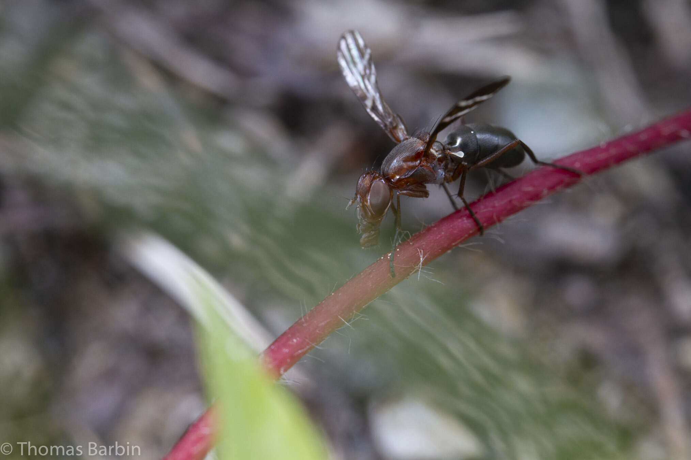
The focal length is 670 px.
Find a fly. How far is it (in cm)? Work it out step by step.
Pixel: (421, 148)
Edges: (340, 69), (581, 173)
Span in the image = √((581 − 340)² + (173 − 69)²) = 262 px
Physical span ≈ 1.0 cm
Depth = focal length × physical span ÷ span in the image = 670 × 1.0 ÷ 262 = 2.6 cm
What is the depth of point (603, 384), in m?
0.036
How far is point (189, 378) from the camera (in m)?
0.036
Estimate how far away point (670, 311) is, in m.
0.038
